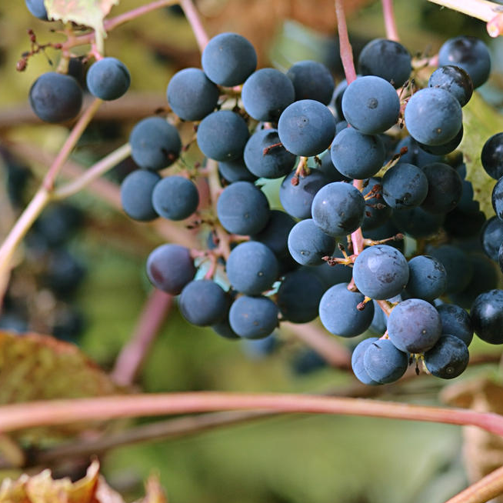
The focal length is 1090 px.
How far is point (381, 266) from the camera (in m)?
0.256
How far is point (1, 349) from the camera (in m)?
0.378
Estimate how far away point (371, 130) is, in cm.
26.1
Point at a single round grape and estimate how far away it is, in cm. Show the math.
Position in the image: (433, 116)
Opposite edges: (407, 105), (460, 128)
Apparent span = √((460 - 407)² + (128 - 105)²) = 58 px
Actual span ≈ 1.4 cm
Distance = focal length · actual span / apparent span = 1090 · 1.4 / 58 = 26.3 cm
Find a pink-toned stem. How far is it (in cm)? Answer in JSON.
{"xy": [213, 401], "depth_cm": 25.9}
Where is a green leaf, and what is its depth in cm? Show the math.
Position in the image: (473, 144)
Opposite edges: (481, 98), (485, 214)
Apparent span = √((485 - 481)² + (214 - 98)²) = 116 px
Actual span ≈ 3.2 cm
Distance = focal length · actual span / apparent span = 1090 · 3.2 / 116 = 30.1 cm
